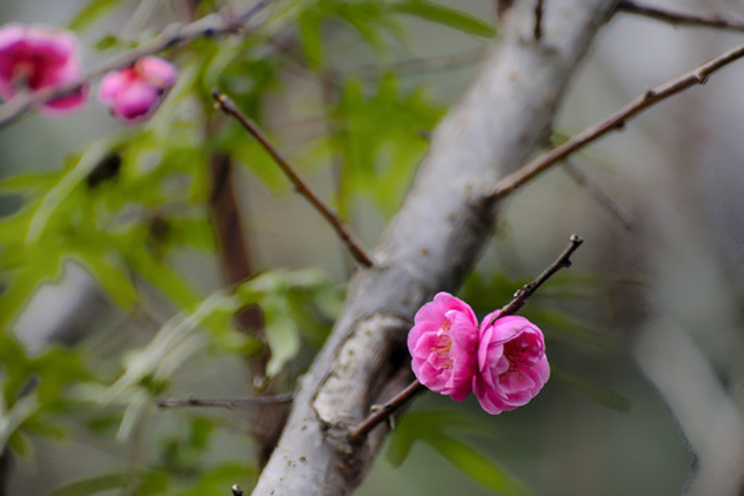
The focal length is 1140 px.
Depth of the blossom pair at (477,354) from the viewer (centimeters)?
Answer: 31.3 cm
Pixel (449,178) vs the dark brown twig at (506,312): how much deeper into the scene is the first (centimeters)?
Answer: 10.8 cm
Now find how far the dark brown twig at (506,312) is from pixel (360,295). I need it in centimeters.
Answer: 8.5 cm
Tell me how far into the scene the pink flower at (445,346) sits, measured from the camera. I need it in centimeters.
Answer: 31.8 cm
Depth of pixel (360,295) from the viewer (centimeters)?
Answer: 38.2 cm
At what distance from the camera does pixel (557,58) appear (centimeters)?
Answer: 44.6 cm
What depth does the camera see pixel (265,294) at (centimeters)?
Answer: 42.5 cm
